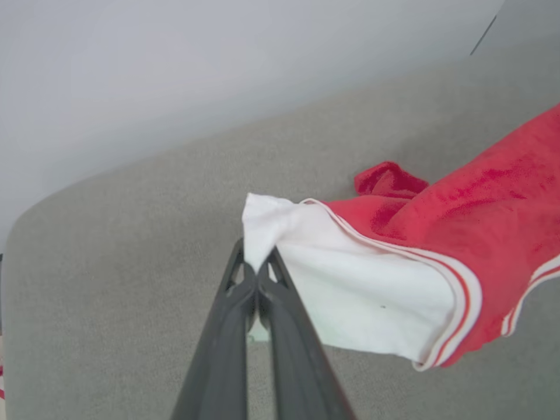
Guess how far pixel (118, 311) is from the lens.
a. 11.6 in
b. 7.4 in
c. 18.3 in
a.
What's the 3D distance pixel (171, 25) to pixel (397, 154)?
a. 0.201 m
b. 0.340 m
b.
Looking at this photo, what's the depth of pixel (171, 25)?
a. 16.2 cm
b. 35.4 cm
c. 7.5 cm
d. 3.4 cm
b.
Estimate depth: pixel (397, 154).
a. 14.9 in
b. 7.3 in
a.
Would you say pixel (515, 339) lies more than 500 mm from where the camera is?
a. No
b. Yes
a.
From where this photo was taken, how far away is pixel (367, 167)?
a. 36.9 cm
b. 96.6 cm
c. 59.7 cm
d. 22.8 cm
a.
